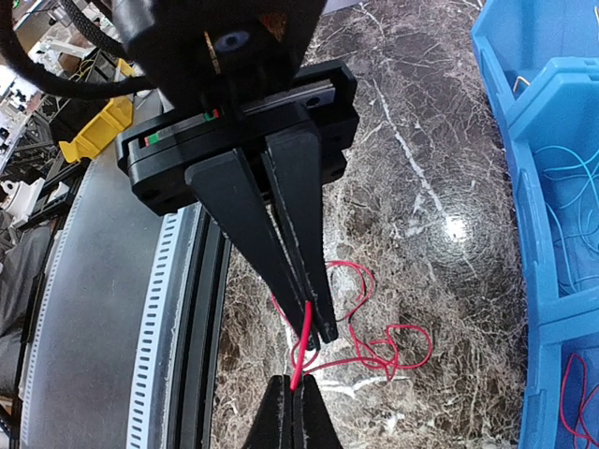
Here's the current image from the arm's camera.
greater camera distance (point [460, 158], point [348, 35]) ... Point [348, 35].
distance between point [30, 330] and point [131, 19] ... 73.6 centimetres.
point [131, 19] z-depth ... 3.9 centimetres.
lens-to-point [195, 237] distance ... 38.6 centimetres.
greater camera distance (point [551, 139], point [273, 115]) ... Point [551, 139].
